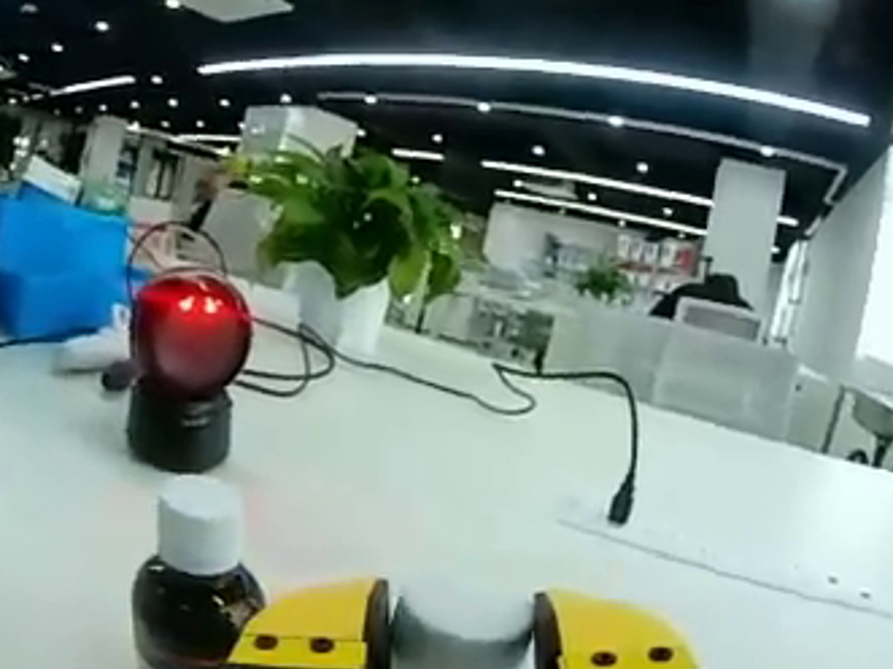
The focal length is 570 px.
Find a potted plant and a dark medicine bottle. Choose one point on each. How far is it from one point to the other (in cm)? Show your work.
Potted plant: pixel (368, 230), depth ≈ 78.7 cm
Dark medicine bottle: pixel (195, 594), depth ≈ 14.2 cm
Difference across the image ≈ 21.5 cm
Depth difference = 78.7 − 14.2 = 64.5 cm
Total distance = √(difference across the image² + depth difference²) = √(21.5² + 64.5²) = 68.0 cm
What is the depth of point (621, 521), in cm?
43.7
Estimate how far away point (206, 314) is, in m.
0.339
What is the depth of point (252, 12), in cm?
359.7
